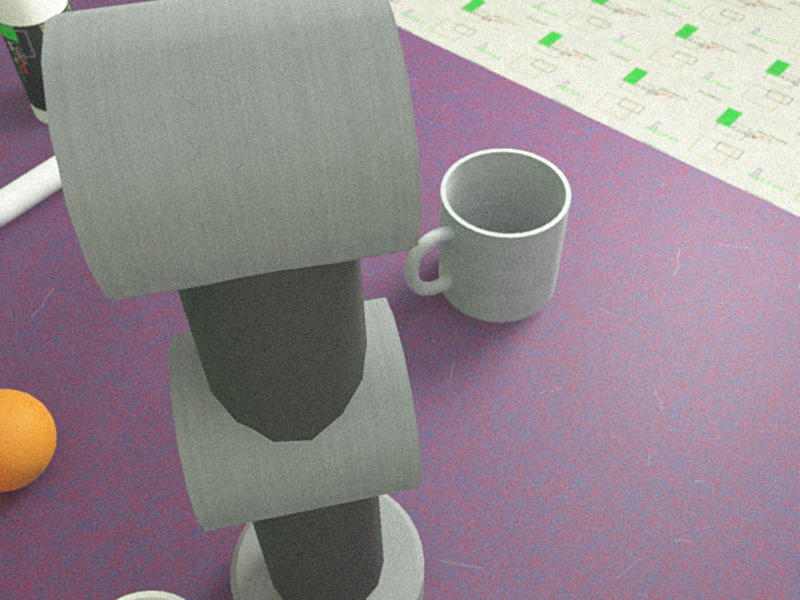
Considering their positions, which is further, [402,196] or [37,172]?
[37,172]

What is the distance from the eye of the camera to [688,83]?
2287mm

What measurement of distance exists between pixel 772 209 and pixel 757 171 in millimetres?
1461

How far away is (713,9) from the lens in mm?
2510

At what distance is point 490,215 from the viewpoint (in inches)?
27.04

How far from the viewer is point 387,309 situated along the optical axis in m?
0.362

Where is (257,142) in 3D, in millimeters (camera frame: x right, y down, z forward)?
(-37, -40, 224)

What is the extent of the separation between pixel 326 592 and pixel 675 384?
296 millimetres

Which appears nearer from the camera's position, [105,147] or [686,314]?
[105,147]

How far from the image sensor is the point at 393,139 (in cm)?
23.0

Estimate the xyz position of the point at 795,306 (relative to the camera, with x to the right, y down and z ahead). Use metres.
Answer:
(0.296, 0.005, 0.655)

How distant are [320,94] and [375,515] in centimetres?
26.5

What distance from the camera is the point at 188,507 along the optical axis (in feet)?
1.829

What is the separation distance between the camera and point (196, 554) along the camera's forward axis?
21.14 inches

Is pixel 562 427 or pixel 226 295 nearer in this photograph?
pixel 226 295

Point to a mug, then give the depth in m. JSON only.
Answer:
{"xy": [495, 260], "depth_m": 0.600}

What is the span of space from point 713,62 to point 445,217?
2002mm

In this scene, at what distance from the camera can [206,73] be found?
223 mm
